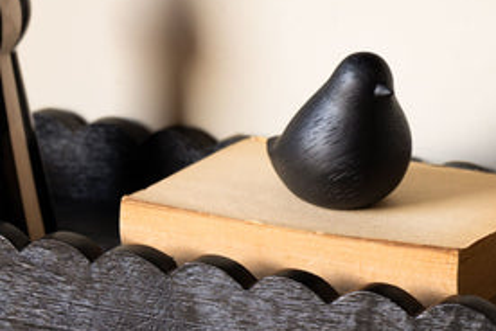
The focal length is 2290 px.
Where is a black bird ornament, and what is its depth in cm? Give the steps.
Location: (345, 139)
Endpoints: (311, 202), (385, 63)
Apparent size = sqrt((385 - 311)^2 + (202 - 63)^2) = 157 px
Physical size: about 8.3 cm
Depth = focal length * physical size / apparent size = 2290 * 8.3 / 157 = 121.1 cm
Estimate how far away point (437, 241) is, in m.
1.18
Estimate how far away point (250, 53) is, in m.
1.41
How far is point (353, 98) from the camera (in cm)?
121.0
